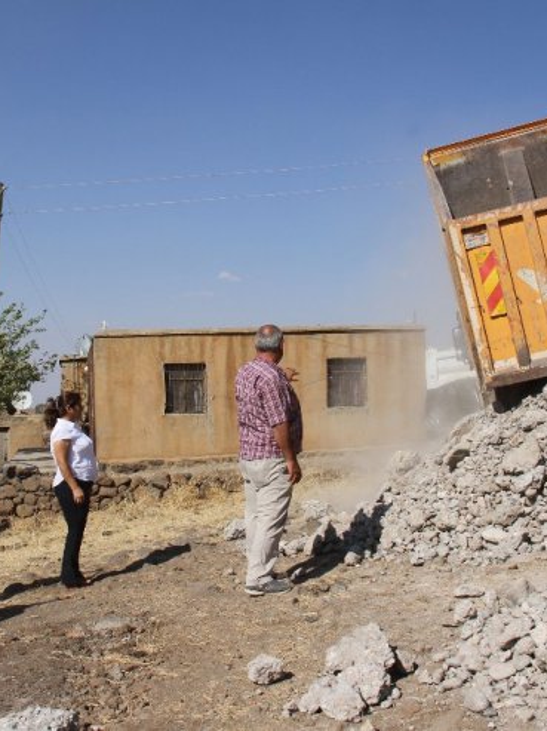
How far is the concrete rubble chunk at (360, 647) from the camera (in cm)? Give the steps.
Edge pixels: (324, 658), (396, 656)
Physical size ≈ 33.2 cm
Apparent size = √((396 − 324)² + (658 − 656)²) = 72 px
Focal length ≈ 850 px
Depth = focal length × physical size ÷ apparent size = 850 × 33.2 ÷ 72 = 391.9 cm
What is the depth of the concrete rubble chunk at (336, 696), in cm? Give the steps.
Edge pixels: (302, 694), (366, 709)
Physical size ≈ 28.5 cm
Apparent size = √((366 − 302)² + (709 − 694)²) = 66 px
Depth = focal length × physical size ÷ apparent size = 850 × 28.5 ÷ 66 = 367.0 cm
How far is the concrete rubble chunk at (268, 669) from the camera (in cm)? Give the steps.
Edge pixels: (246, 672), (289, 672)
Physical size ≈ 20.3 cm
Apparent size = 289 − 246 = 43 px
Depth = focal length × physical size ÷ apparent size = 850 × 20.3 ÷ 43 = 401.3 cm
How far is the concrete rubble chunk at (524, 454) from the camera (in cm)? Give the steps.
Edge pixels: (502, 470), (540, 447)
Physical size ≈ 29.7 cm
Apparent size = √((540 − 502)² + (470 − 447)²) = 44 px
Depth = focal length × physical size ÷ apparent size = 850 × 29.7 ÷ 44 = 573.8 cm
